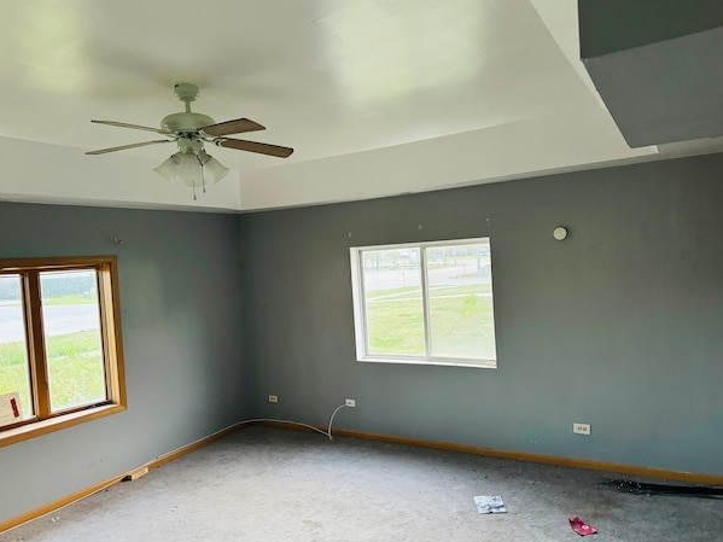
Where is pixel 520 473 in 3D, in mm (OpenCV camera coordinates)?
(1263, 1609, 4216)

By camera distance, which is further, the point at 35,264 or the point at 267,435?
the point at 267,435

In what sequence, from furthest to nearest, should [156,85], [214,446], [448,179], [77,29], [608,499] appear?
[214,446], [448,179], [608,499], [156,85], [77,29]

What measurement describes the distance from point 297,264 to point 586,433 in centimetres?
309

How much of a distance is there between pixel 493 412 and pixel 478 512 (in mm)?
1133

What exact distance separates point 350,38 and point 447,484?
3.30 metres

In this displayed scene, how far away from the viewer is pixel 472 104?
3.36 metres

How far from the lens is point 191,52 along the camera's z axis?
230 cm

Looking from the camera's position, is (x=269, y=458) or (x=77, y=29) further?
(x=269, y=458)

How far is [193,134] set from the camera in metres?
2.76

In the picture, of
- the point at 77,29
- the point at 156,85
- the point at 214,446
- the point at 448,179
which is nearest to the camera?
the point at 77,29

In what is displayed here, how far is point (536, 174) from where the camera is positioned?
13.9 feet

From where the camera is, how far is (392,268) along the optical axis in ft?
17.1

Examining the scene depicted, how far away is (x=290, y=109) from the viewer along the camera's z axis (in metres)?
3.22

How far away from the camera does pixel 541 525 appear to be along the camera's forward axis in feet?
11.2

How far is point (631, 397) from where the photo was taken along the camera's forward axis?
4086 mm

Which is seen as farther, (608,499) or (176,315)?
(176,315)

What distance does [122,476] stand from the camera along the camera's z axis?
14.9ft

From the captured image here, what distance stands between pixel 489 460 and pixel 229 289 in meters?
3.13

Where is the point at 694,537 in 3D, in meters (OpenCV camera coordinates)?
(2.00, 1.60, 3.18)

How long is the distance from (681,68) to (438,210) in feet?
11.5

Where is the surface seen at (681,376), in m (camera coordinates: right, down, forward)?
(2.35, 0.77, 3.92)

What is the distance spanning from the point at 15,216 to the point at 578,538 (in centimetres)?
442
